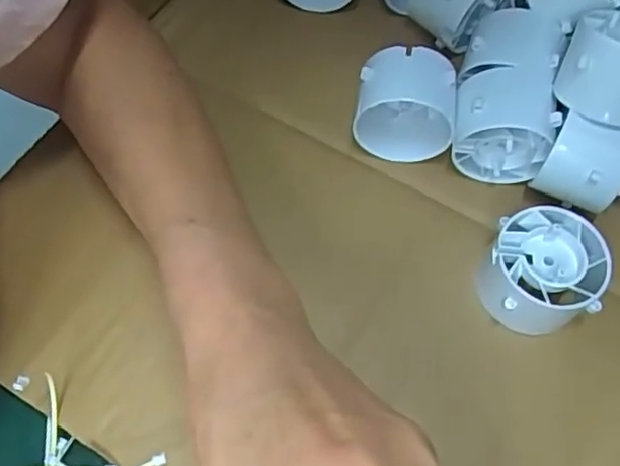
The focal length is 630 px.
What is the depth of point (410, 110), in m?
0.299
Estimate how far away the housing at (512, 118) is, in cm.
30.8
